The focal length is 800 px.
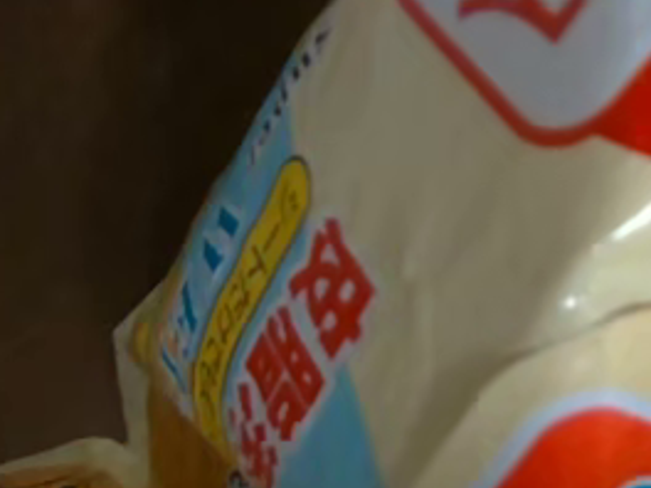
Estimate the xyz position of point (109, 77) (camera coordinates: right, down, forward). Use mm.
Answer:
(-29, -23, 121)

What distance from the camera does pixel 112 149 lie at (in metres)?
0.124

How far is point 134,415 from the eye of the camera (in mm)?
134

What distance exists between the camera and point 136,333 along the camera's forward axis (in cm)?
13.0

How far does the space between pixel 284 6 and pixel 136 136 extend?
0.099 feet

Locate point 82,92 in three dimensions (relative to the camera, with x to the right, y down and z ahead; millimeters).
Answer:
(-34, -21, 123)

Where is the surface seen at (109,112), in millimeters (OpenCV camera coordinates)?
(-30, -19, 122)

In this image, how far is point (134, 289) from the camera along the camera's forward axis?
0.130m

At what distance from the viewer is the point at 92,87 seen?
12.2 centimetres

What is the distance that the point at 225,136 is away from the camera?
0.381 feet

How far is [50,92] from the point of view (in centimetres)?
12.5

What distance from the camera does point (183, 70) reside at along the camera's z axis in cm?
11.6

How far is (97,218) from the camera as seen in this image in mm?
129
